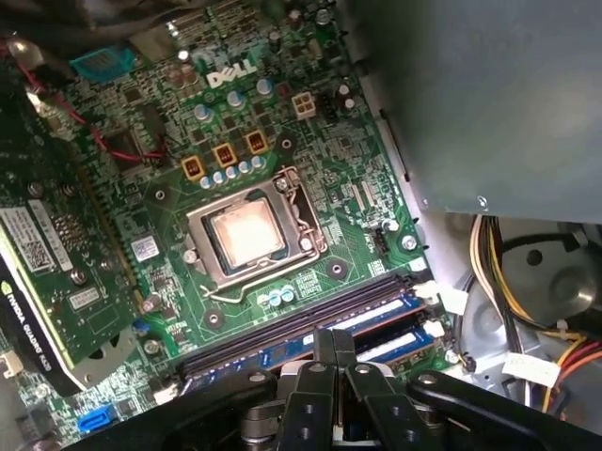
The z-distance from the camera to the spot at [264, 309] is 21 cm.
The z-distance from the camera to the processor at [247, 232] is 20 cm.
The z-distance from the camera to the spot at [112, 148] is 20 cm.
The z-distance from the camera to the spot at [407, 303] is 19 cm.
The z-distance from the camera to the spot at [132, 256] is 21 cm.
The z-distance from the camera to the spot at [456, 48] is 12 cm.
